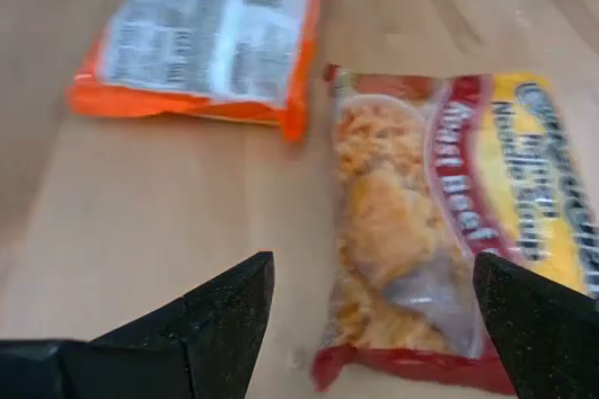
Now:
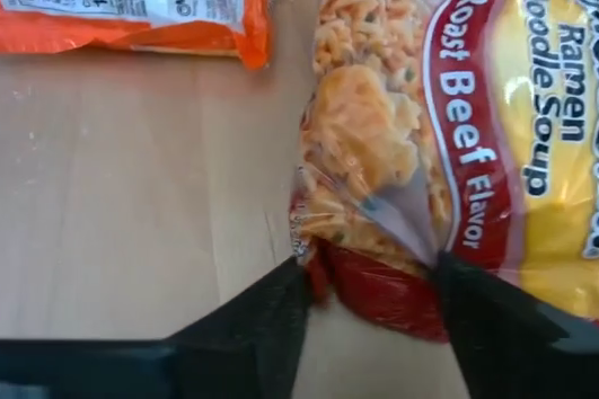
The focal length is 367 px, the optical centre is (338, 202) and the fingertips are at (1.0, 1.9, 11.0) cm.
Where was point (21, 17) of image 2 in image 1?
[112, 90]
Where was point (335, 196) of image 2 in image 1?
[363, 287]
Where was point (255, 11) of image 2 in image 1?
[296, 96]
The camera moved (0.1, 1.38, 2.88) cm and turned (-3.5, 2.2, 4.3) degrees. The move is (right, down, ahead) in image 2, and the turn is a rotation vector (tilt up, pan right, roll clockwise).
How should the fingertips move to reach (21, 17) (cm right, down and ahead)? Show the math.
Match in image 1: (112, 90)
Lens distortion: small
With the camera's turn undone = (112, 90) rotated by (3.5, -2.2, -4.3) degrees = (78, 81)
Parallax in y = 81 - 17 = 64 px
Pixels from centre = 81 - 202 = -121 px
Depth = (focal length · move down - pixels from centre · move ahead) / parallax = (367 · 1.38 - (-121) · 2.88) / 64 = (506.46 - (-348.48)) / 64 = 854.94 / 64 = 13.4 cm
Right of the camera = (x - centre x) · depth / focal length = (21 - 338) · 13.4 / 367 = -11.6 cm
Down from the camera = (y - centre y) · depth / focal length = (17 - 202) · 13.4 / 367 = -6.8 cm
From the fingertips = (right, down, depth) - fingertips = (-11.6, -6.8, 13.4) - (1.0, 1.9, 11.0) = (-12.6, -8.7, 2.4) cm
Between the fingers? no
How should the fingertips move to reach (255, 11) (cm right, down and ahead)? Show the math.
Match in image 1: (296, 96)
Lens distortion: small
With the camera's turn undone = (296, 96) rotated by (3.5, -2.2, -4.3) degrees = (272, 75)
Parallax in y = 75 - 11 = 64 px
Pixels from centre = 75 - 202 = -127 px
Depth = (focal length · move down - pixels from centre · move ahead) / parallax = (367 · 1.38 - (-127) · 2.88) / 64 = (506.46 - (-365.76)) / 64 = 872.22 / 64 = 13.6 cm
Right of the camera = (x - centre x) · depth / focal length = (255 - 338) · 13.6 / 367 = -3.1 cm
Down from the camera = (y - centre y) · depth / focal length = (11 - 202) · 13.6 / 367 = -7.1 cm
From the fingertips = (right, down, depth) - fingertips = (-3.1, -7.1, 13.6) - (1.0, 1.9, 11.0) = (-4.1, -9.0, 2.6) cm
Between the fingers? no
